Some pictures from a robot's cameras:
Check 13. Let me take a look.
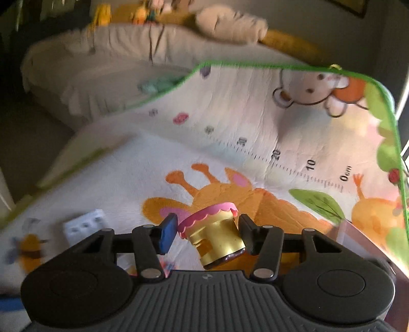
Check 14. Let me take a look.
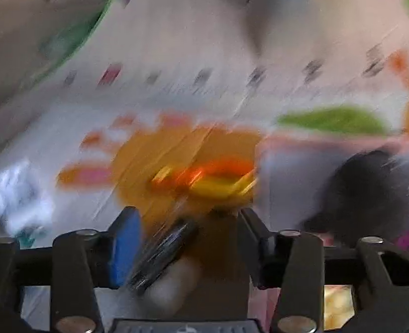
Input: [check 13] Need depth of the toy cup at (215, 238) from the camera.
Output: 125 millimeters
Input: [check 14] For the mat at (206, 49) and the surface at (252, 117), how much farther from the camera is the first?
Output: 120 millimeters
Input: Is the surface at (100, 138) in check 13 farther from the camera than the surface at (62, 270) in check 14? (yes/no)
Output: yes
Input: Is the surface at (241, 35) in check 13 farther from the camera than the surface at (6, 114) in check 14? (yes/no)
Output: yes
